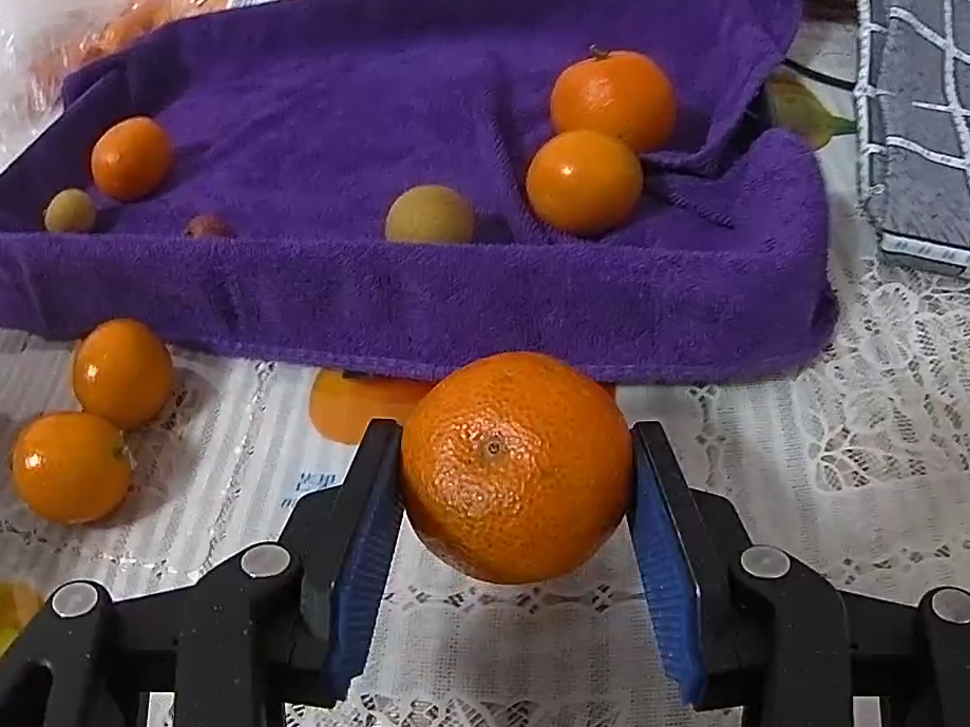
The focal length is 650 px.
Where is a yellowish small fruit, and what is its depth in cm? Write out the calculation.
Location: (430, 217)
Edge pixels: (387, 214), (473, 214)
Size in the image = 473 - 387 = 86 px
Real size ~ 2.5 cm
Depth = focal length * real size / size in the image = 650 * 2.5 / 86 = 18.9 cm
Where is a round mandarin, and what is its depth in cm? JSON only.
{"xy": [516, 467], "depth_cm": 9.8}
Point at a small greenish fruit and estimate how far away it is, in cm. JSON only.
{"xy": [71, 212], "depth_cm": 23.2}
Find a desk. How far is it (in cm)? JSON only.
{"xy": [926, 452], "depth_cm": 13.3}
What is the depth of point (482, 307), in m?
0.154
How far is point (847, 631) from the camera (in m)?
0.061
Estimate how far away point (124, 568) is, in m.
0.137
